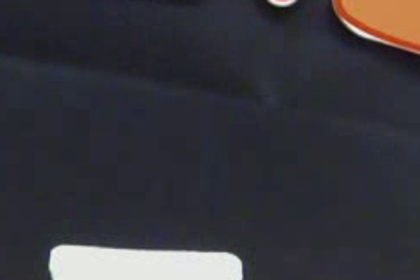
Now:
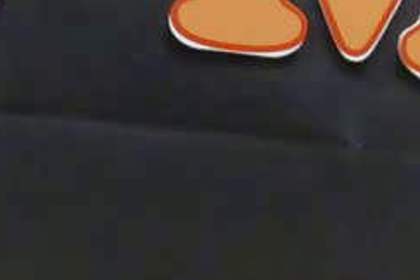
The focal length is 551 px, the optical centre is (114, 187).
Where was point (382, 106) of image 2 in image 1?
[308, 60]
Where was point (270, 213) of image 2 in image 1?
[166, 168]
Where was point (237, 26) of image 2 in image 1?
out of view
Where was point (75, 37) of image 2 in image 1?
out of view
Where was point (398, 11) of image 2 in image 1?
out of view
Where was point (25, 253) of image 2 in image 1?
out of view
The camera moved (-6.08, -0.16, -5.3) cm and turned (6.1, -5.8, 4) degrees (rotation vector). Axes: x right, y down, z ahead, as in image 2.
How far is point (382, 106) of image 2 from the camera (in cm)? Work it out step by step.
Same point in image 1: (308, 60)
Lens distortion: too large to triangulate
Depth by eye ≈ 51.5 cm
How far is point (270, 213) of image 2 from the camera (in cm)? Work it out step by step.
Same point in image 1: (166, 168)
Lens distortion: too large to triangulate
Depth by eye ≈ 54.5 cm
